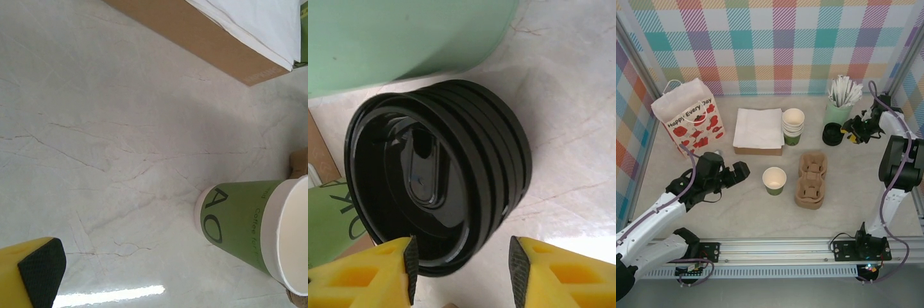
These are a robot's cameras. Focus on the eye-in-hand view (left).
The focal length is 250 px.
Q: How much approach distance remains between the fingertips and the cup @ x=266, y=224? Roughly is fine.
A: About 0.07 m along the axis.
